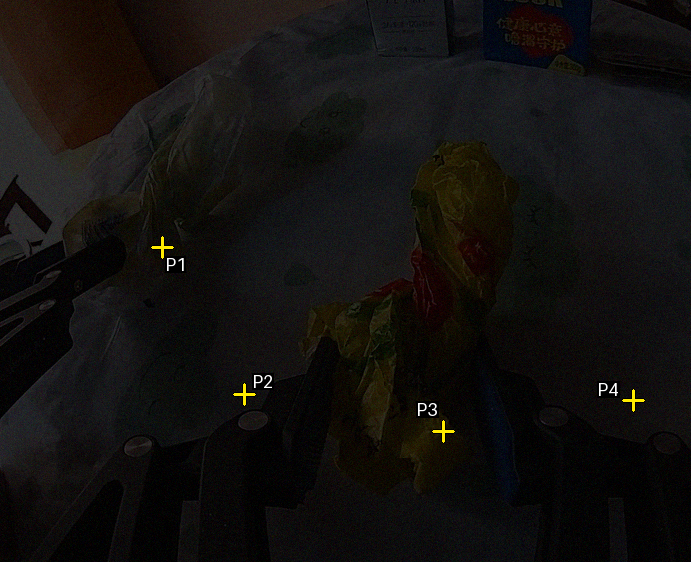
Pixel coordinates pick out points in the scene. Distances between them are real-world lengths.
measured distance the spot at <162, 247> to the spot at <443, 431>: 14.9 cm.
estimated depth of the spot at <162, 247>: 17.3 cm.
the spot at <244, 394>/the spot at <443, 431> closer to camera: The spot at <443, 431>.
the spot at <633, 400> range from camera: 10.0 cm.
